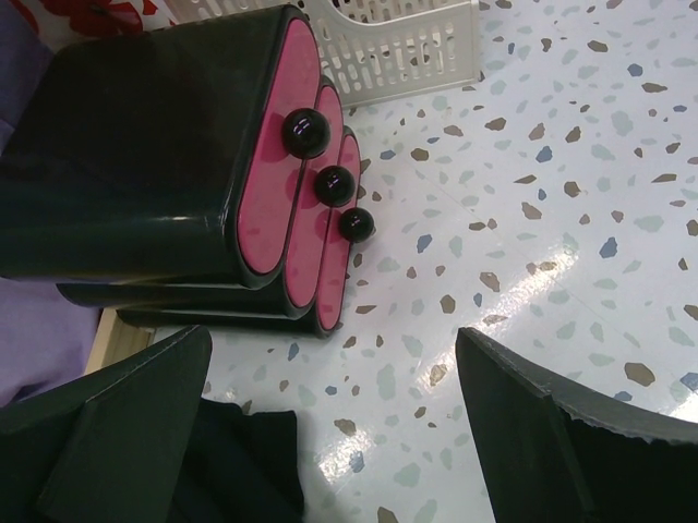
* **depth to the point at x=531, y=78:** 0.417 m
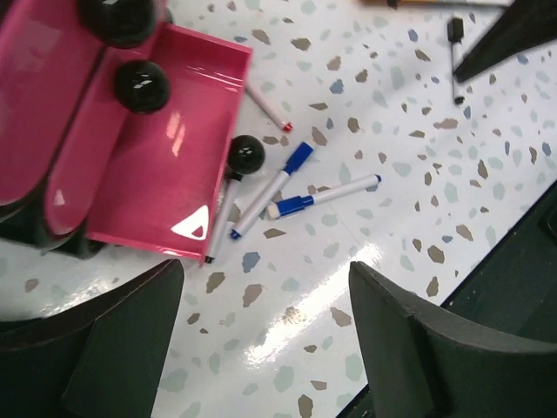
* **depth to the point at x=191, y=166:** 0.270 m
